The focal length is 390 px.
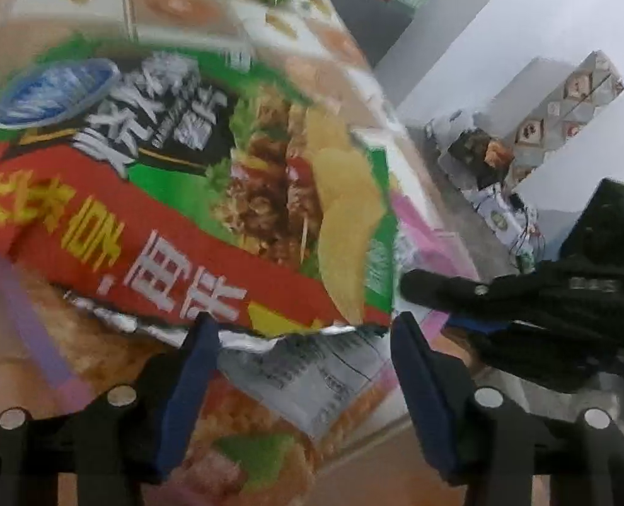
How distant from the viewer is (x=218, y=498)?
112mm

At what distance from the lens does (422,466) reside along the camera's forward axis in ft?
0.515

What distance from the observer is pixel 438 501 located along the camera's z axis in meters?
0.150

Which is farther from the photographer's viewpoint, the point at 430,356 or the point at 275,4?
the point at 275,4

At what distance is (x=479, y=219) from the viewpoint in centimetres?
139.6

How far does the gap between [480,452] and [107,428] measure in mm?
75

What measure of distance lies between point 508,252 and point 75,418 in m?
1.562

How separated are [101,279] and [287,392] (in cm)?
8.2

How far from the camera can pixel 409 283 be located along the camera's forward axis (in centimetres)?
18.5

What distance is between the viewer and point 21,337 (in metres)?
0.104

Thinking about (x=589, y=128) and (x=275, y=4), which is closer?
(x=275, y=4)

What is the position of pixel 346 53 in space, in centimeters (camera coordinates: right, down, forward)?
(3.9, -21.1, 37.2)

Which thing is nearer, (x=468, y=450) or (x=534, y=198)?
(x=468, y=450)

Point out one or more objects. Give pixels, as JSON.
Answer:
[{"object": "pink wrapper", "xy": [426, 234]}]

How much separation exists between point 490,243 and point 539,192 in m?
0.450

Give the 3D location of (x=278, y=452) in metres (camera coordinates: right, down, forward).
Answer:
(-0.012, 0.075, 0.132)

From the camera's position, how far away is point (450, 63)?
1.241 meters

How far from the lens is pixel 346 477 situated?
0.138 metres
